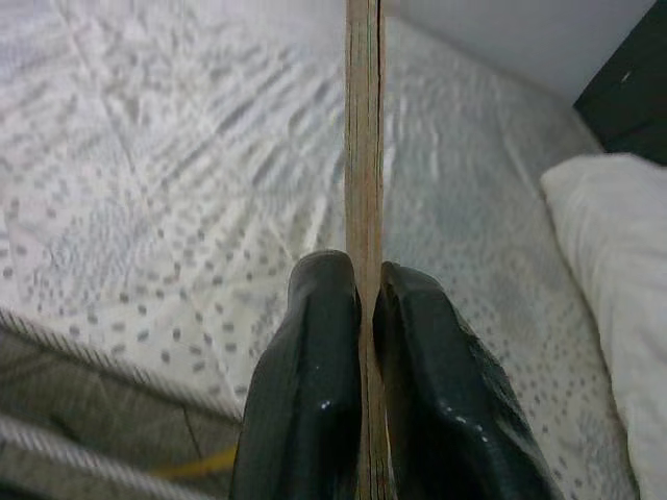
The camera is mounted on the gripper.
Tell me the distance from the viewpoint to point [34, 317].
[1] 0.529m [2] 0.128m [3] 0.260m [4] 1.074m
3
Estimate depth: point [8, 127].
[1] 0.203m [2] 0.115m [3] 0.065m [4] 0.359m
4
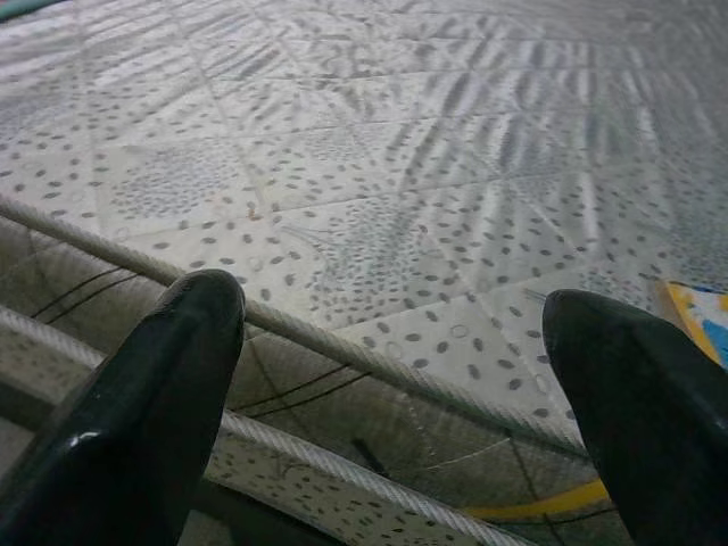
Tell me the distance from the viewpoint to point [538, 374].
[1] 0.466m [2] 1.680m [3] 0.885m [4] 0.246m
4
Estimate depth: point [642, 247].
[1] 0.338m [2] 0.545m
1
